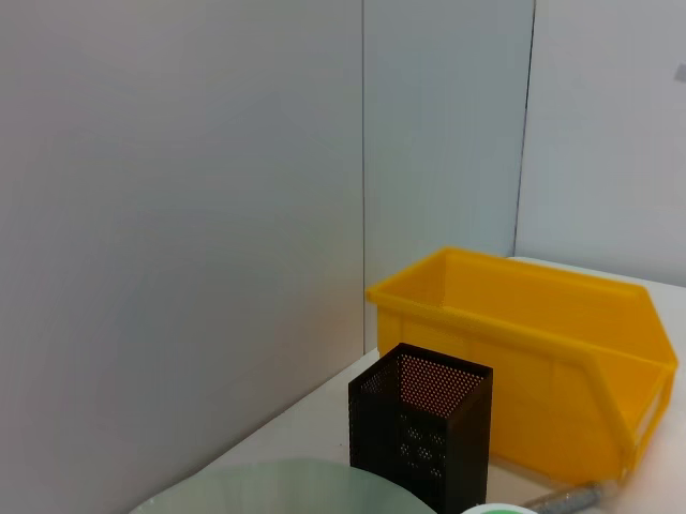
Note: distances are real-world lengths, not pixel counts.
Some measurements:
Next, the distance between the spot at (497,364) and the spot at (184,163). Roughly is fine. Just about 11 inches.
Distance between the spot at (339,328) and the spot at (36,212) please
Roughly is fine. About 13 inches.
Depth of the spot at (154,251) from the viewer? Roughly is fine. It's about 18 inches away.
